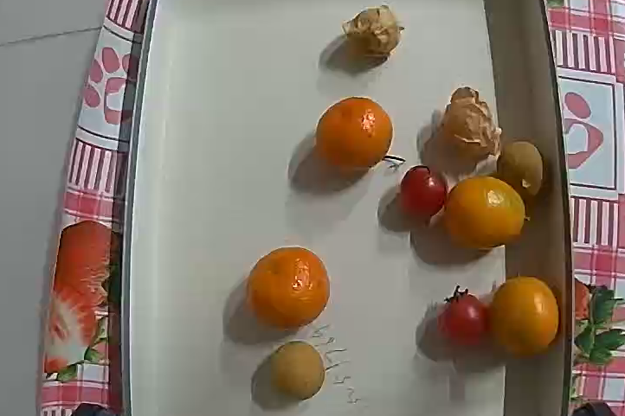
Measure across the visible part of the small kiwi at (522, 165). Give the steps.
True size ≈ 2.4 cm
Edge pixels: (502, 150), (543, 182)
Size in pixels = √((543 − 502)² + (182 − 150)²) = 52 px
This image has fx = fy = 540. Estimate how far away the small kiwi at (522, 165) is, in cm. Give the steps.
Depth = focal length × true size / size in pixels = 540 × 2.4 / 52 = 24.9 cm
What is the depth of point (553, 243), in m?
0.234
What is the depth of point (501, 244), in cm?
23.6
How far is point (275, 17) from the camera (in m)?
0.276
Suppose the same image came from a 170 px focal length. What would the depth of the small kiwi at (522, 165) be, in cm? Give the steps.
Depth = focal length × true size / size in pixels = 170 × 2.4 / 52 = 7.8 cm
